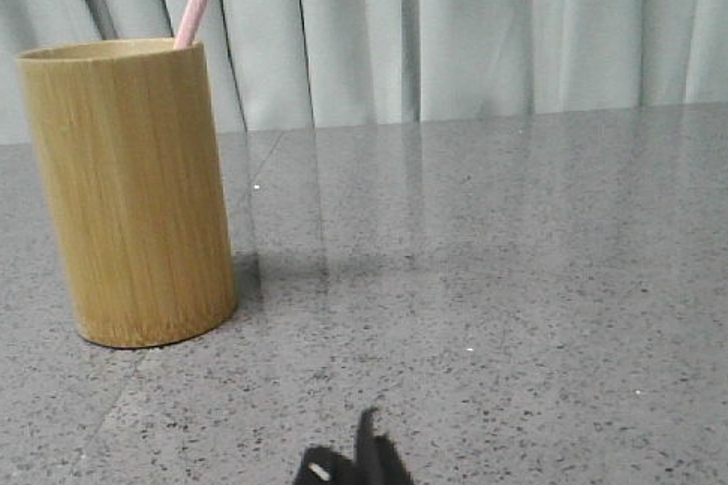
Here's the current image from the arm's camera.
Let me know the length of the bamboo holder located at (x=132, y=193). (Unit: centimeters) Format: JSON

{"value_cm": 14.9}

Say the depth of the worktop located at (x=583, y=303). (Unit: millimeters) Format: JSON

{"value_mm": 356}

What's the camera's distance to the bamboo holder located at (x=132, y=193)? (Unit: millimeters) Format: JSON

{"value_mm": 316}

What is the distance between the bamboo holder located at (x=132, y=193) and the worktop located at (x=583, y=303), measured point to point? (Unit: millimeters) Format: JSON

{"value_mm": 215}

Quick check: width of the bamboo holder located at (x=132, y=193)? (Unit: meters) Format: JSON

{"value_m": 0.076}

